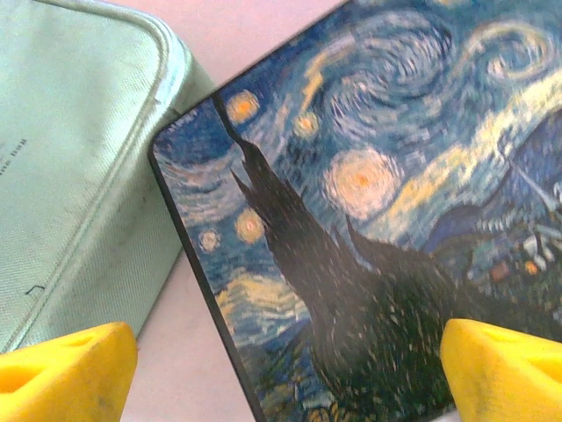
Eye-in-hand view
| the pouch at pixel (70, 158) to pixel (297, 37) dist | 15 cm |
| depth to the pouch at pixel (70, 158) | 20 cm |
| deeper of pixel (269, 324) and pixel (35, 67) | Pixel (35, 67) |
